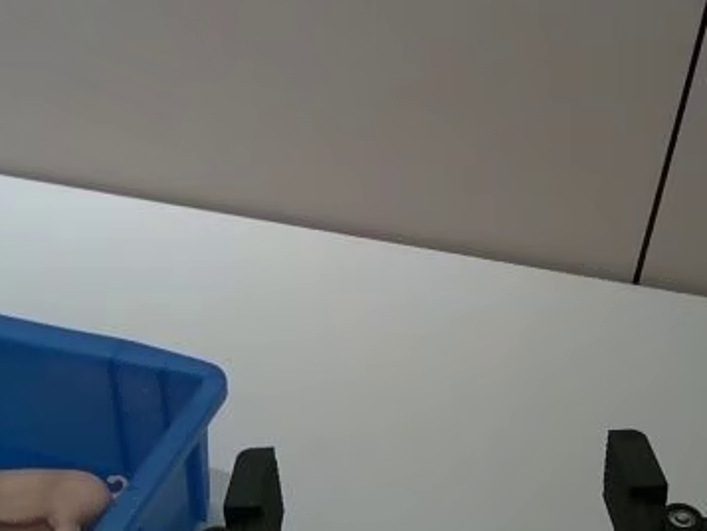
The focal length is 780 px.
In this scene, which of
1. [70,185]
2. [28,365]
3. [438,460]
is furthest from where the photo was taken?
[70,185]

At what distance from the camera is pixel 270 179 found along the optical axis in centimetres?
58.6

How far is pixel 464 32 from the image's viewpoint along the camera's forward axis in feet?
1.608

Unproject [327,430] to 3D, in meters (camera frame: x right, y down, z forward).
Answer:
(-0.013, 0.086, 0.409)

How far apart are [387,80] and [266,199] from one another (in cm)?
13.6

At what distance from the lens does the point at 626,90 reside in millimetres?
476

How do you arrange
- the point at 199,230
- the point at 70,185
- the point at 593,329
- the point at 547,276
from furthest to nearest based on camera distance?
the point at 70,185 > the point at 199,230 > the point at 547,276 > the point at 593,329

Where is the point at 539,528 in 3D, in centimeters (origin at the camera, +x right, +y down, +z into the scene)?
(8.8, 12.3, 36.0)

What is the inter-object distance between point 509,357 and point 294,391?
129 millimetres

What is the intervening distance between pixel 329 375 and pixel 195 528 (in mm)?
122

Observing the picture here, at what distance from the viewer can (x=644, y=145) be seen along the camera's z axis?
490mm

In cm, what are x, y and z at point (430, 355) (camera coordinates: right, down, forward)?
(4.6, 5.3, 46.2)

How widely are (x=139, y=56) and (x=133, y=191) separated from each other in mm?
108

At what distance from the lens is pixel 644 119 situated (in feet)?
1.580

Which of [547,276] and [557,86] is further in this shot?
[547,276]

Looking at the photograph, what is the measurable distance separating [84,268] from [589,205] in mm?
339

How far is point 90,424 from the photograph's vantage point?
14.27 inches

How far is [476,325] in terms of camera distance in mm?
486

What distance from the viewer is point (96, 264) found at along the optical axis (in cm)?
53.1

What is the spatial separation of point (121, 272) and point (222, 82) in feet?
0.492

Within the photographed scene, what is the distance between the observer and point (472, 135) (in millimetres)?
522

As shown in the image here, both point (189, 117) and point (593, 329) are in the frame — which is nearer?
point (593, 329)

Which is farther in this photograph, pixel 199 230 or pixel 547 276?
pixel 199 230
